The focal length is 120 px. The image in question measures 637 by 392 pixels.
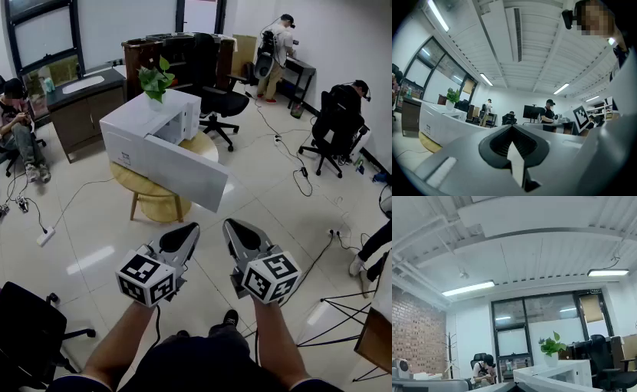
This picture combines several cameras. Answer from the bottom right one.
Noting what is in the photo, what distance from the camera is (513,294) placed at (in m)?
3.431

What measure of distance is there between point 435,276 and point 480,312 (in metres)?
1.458

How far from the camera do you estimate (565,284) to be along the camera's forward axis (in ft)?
10.617

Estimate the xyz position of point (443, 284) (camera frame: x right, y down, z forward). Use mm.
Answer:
(-1802, -313, 2842)

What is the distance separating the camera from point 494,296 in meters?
3.416

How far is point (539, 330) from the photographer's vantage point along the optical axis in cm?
306.2

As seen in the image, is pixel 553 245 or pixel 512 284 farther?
pixel 512 284

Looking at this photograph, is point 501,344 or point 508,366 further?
point 501,344

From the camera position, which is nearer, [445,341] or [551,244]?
[551,244]

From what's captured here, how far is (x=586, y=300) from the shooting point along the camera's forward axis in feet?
10.837

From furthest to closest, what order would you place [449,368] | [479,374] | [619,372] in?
[449,368] > [479,374] > [619,372]

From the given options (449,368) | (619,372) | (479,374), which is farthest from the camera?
(449,368)

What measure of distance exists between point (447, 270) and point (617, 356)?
3753 mm

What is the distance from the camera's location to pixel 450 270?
246.5cm

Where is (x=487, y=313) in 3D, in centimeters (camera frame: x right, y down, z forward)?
(-73.5, 51.0, 314.3)

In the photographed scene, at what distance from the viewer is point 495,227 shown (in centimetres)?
150.4

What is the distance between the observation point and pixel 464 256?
7.407ft

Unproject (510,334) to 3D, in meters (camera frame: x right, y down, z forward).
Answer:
(-0.125, 1.123, 3.085)

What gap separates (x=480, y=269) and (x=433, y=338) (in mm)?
2052

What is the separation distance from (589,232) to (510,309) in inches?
104.04

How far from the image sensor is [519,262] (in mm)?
2645

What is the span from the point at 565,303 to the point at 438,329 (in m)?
3.691

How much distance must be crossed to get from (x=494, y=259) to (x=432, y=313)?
2.062 meters
